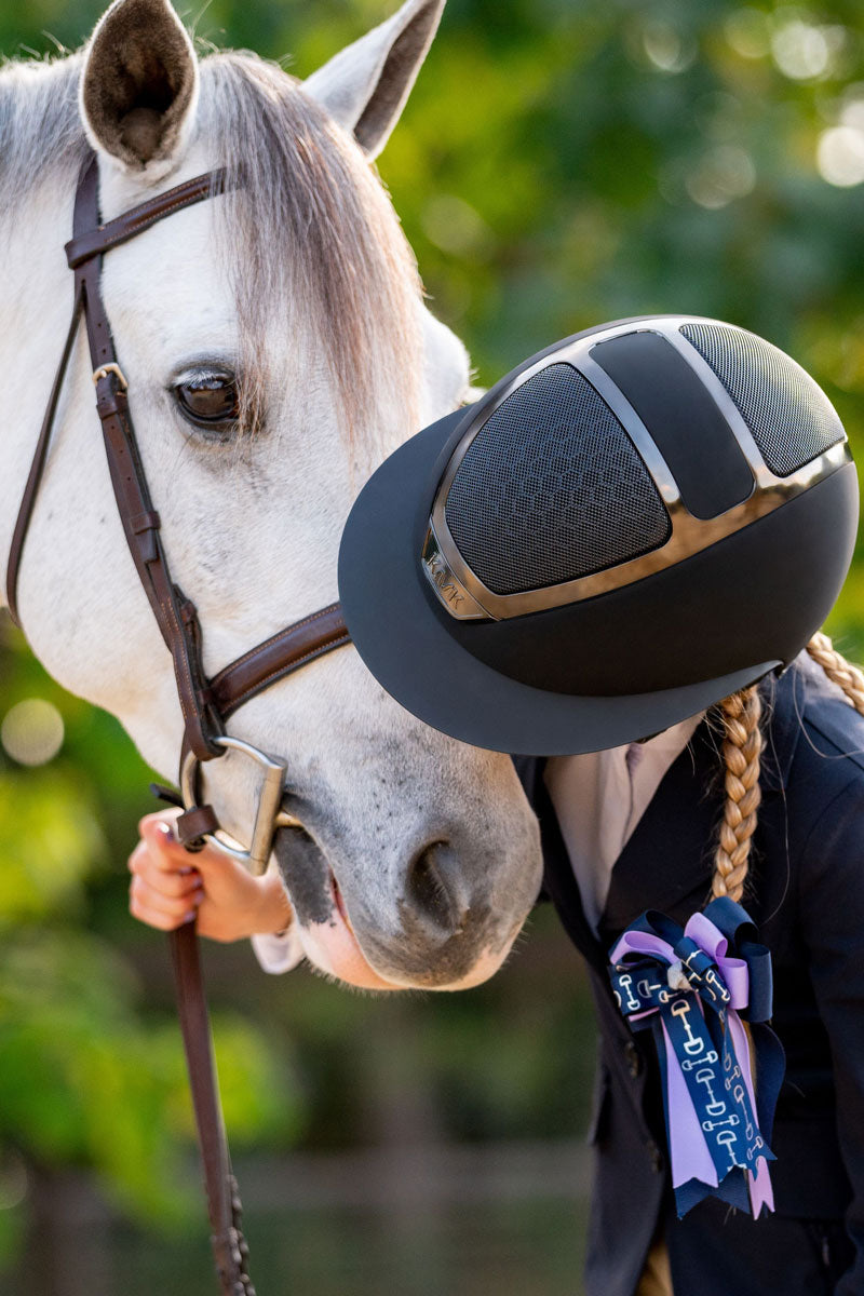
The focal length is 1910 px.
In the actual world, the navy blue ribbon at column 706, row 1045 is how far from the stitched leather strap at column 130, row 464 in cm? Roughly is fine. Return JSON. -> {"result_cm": 50}
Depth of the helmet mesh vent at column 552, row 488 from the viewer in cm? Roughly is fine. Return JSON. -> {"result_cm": 100}
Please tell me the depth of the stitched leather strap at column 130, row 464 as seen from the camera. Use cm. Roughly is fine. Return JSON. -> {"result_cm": 120}
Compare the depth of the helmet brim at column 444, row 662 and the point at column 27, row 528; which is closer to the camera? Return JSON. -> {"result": "helmet brim at column 444, row 662"}
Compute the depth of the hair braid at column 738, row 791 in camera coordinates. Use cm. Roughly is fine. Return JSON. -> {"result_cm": 106}
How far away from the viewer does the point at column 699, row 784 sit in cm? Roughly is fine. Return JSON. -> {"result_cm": 114}
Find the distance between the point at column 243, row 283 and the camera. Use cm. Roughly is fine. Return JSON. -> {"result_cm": 117}
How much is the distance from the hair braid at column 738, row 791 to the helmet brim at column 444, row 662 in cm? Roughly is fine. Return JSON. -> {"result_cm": 18}
